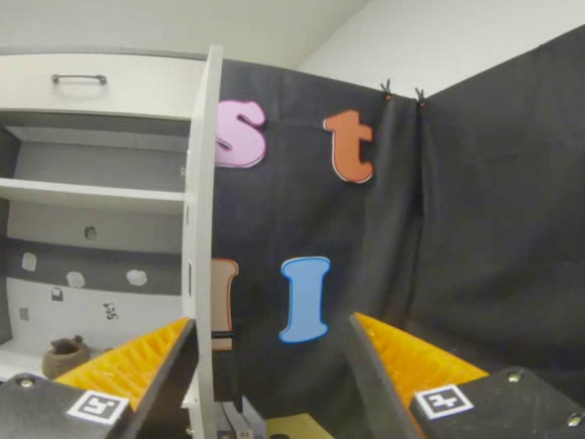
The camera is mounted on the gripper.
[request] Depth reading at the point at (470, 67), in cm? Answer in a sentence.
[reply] The point at (470, 67) sits about 122.5 cm away.
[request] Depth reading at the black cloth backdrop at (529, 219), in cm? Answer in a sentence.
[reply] The black cloth backdrop at (529, 219) sits about 80.1 cm away.
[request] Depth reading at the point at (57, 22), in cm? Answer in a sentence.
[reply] The point at (57, 22) sits about 173.6 cm away.
